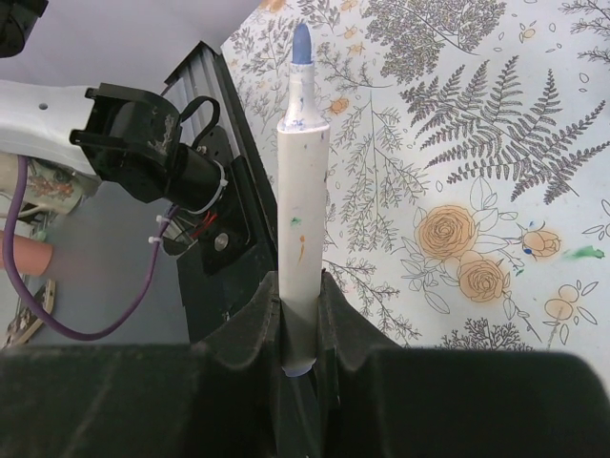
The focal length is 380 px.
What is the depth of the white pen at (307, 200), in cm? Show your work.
Actual size ≈ 1.3 cm
Opposite edges: (277, 200), (326, 200)
Apparent size = 326 − 277 = 49 px
Distance from the camera = focal length × actual size ÷ apparent size = 380 × 1.3 ÷ 49 = 10.1 cm
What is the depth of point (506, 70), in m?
0.269
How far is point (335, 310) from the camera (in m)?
0.101
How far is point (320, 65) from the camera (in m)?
0.402
